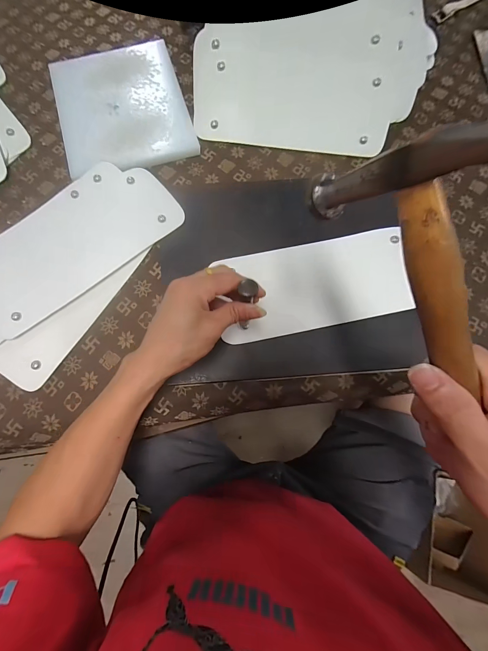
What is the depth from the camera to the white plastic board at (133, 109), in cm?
48.0
